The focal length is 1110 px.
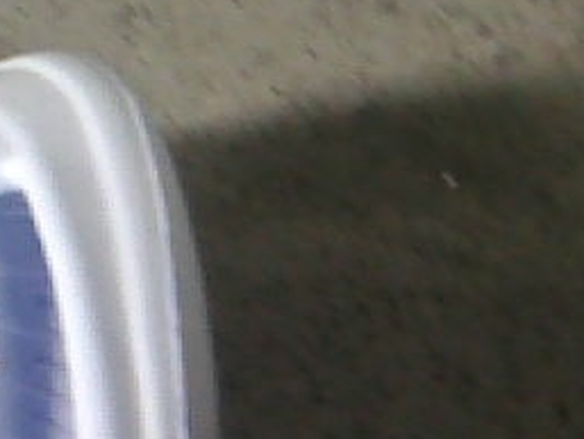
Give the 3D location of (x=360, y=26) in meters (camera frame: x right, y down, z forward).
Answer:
(0.016, -0.047, 0.278)

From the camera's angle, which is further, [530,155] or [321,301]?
[321,301]

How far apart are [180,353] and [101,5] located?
0.890 ft

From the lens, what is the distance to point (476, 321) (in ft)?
0.77

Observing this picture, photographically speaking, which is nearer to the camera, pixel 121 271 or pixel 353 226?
pixel 121 271

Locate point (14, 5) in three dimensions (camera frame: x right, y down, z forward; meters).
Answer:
(-0.098, -0.076, 0.389)

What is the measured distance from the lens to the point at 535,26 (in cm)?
24.6

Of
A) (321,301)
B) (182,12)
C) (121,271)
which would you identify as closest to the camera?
(121,271)

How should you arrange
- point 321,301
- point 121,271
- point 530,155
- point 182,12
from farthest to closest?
point 182,12 > point 321,301 > point 530,155 > point 121,271

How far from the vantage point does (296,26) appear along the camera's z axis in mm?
292

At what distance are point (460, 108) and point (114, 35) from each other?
13.4cm

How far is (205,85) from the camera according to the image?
12.19 inches

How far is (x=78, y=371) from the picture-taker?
0.318 ft

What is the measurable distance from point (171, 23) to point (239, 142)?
5.4cm

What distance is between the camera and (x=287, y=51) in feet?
0.96

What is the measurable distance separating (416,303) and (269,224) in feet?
0.17

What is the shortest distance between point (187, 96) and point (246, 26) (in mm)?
26

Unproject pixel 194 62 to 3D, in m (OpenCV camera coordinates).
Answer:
(-0.028, -0.045, 0.316)

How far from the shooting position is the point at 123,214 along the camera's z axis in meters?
0.11

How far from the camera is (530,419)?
0.726ft

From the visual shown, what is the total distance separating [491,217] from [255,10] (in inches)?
3.94

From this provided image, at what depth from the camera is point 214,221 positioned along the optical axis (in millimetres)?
293
